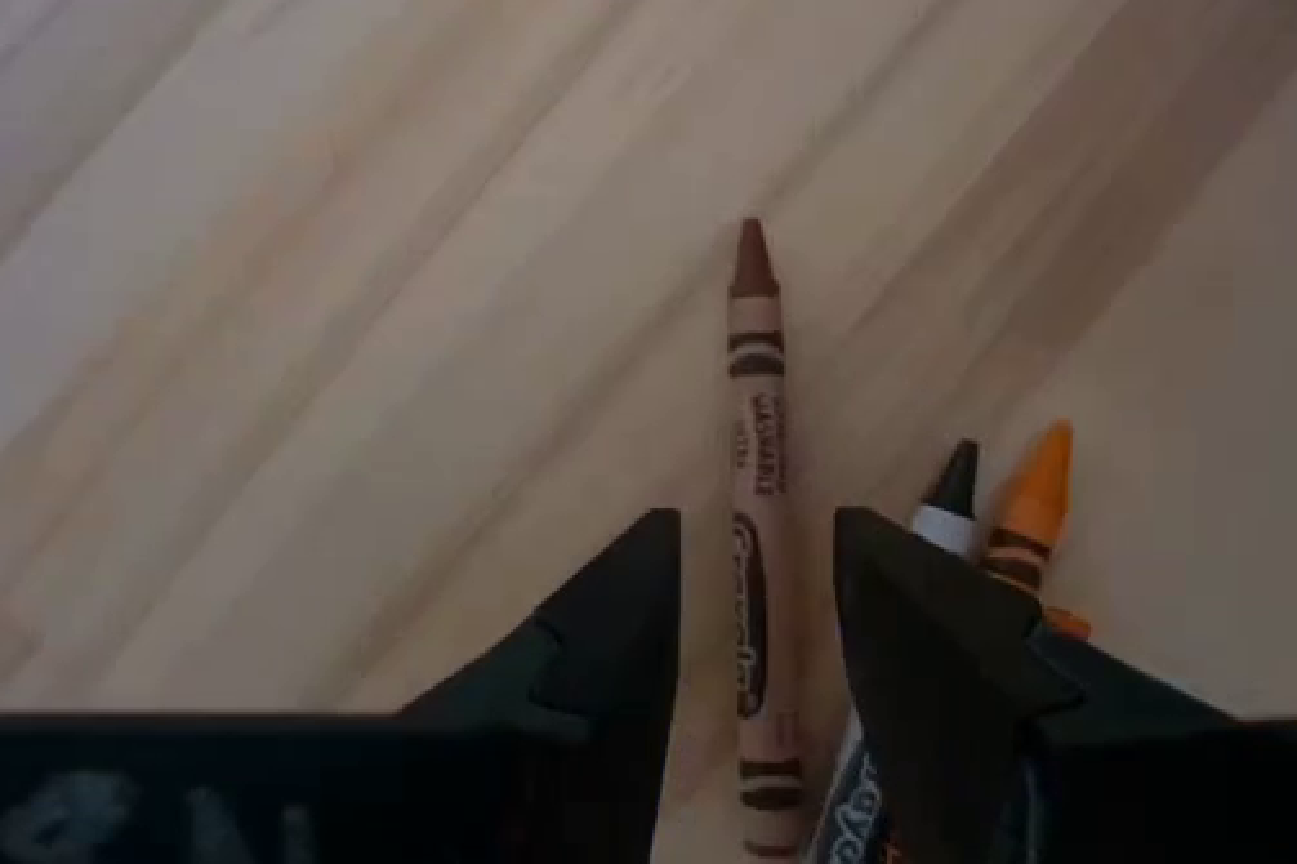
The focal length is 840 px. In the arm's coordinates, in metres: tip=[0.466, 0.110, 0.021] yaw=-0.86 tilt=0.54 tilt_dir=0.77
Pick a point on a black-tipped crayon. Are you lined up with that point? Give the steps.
Black-tipped crayon: at (947, 488)
Where the gripper would land: (770, 554)
Offset right in the picture ≈ 0.026 m
Offset up in the picture ≈ 0.009 m
Picture right, in the arm's axes = (cos(yaw), sin(yaw)) = (cos(-0.86), sin(-0.86)) = (0.652, -0.758)
Picture up, in the arm's axes = (-sin(yaw), cos(yaw)) = (0.758, 0.652)
Move = offset right * picture right + offset up * picture up = 0.026 * (0.652, -0.758) + 0.009 * (0.758, 0.652) = (0.024, -0.014) m
Target = tip + move = (0.466, 0.110) + (0.024, -0.014) = (0.490, 0.096) m
Distance to move = sqrt(0.024^2 + (-0.014)^2) = 0.028 m
Lined up (within 0.02 m)? 0.028 >= 0.02, so no
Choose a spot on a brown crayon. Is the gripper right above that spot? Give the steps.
Brown crayon: at (756, 426)
Where the gripper would land: (770, 554)
Offset right in the picture ≈ -0.001 m
Offset up in the picture ≈ 0.018 m
Picture right, in the arm's axes = (cos(yaw), sin(yaw)) = (cos(-0.86), sin(-0.86)) = (0.652, -0.758)
Picture up, in the arm's axes = (-sin(yaw), cos(yaw)) = (0.758, 0.652)
Move = offset right * picture right + offset up * picture up = -0.001 * (0.652, -0.758) + 0.018 * (0.758, 0.652) = (0.013, 0.012) m
Target = tip + move = (0.466, 0.110) + (0.013, 0.012) = (0.479, 0.122) m
Distance to move = sqrt(0.013^2 + 0.012^2) = 0.018 m
Lined up (within 0.02 m)? 0.018 < 0.02, so yes
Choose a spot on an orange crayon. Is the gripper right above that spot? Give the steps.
Orange crayon: at (1032, 483)
Where the gripper would land: (770, 554)
Offset right in the picture ≈ 0.038 m
Offset up in the picture ≈ 0.010 m
Picture right, in the arm's axes = (cos(yaw), sin(yaw)) = (cos(-0.86), sin(-0.86)) = (0.652, -0.758)
Picture up, in the arm's axes = (-sin(yaw), cos(yaw)) = (0.758, 0.652)
Move = offset right * picture right + offset up * picture up = 0.038 * (0.652, -0.758) + 0.010 * (0.758, 0.652) = (0.032, -0.022) m
Target = tip + move = (0.466, 0.110) + (0.032, -0.022) = (0.498, 0.088) m
Distance to move = sqrt(0.032^2 + (-0.022)^2) = 0.039 m
Lined up (within 0.02 m)? 0.039 >= 0.02, so no
